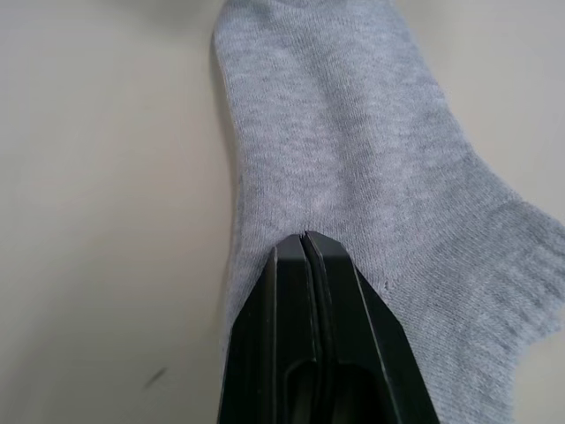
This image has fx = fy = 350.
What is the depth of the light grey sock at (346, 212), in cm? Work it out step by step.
True span ≈ 8.2 cm
Opposite edges: (236, 217), (527, 204)
Apparent span = √((527 - 236)² + (217 - 204)²) = 291 px
Distance = focal length × true span / apparent span = 350 × 8.2 / 291 = 9.9 cm
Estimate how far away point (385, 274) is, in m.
0.092
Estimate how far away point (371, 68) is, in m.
0.119
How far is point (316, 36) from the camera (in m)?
0.123
